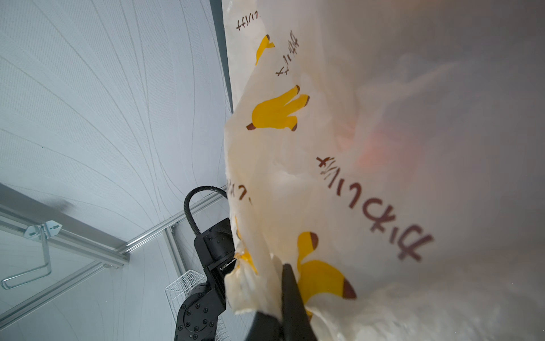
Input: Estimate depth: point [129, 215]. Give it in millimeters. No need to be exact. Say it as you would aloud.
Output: Six hundred eighty-four millimetres.
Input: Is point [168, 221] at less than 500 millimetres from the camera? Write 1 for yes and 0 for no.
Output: 0
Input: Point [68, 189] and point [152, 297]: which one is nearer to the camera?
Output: Point [68, 189].
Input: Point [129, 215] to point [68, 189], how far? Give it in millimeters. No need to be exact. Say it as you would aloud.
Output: Two hundred seventeen millimetres.
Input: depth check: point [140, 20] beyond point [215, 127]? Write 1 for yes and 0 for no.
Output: 0
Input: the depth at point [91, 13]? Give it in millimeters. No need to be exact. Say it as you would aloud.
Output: Three hundred forty-one millimetres.
